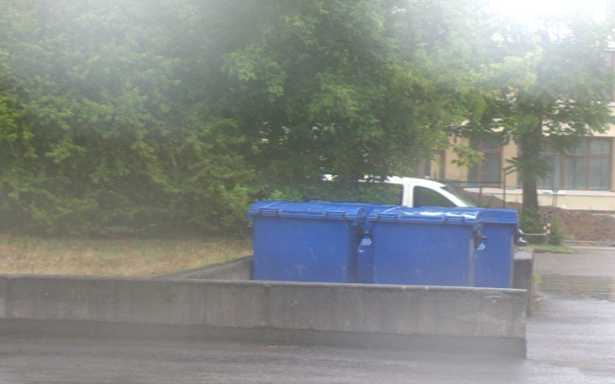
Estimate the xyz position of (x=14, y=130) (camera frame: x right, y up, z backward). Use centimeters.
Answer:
(-381, 79, -2344)

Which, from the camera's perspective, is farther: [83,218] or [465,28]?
[465,28]

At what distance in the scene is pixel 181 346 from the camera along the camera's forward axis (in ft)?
49.2

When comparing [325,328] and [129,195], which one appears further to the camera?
[129,195]

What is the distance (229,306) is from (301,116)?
10444mm

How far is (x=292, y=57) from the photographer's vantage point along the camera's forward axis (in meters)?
23.9

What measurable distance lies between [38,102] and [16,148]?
115 centimetres

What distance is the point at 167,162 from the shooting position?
2408cm

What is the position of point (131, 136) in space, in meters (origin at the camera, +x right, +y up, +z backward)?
(-2.29, 0.71, -23.36)

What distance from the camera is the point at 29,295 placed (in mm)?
15442

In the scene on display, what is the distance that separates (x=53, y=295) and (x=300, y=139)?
11.7 meters

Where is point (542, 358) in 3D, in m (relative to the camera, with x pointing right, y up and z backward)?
(2.16, -1.53, -16.39)

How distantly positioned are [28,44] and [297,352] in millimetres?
10208

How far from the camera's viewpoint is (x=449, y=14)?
85.8 ft

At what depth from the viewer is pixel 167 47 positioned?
23891 millimetres

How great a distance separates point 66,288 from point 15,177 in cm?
885

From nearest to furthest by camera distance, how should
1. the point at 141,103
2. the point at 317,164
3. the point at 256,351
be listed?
the point at 256,351 < the point at 141,103 < the point at 317,164

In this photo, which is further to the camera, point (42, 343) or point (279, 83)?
point (279, 83)

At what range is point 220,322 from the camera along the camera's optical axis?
15161 millimetres

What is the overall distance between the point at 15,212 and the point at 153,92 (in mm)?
3277

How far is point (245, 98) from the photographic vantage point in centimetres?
2506

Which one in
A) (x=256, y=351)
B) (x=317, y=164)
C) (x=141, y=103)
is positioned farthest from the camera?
(x=317, y=164)

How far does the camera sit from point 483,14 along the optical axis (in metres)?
26.0
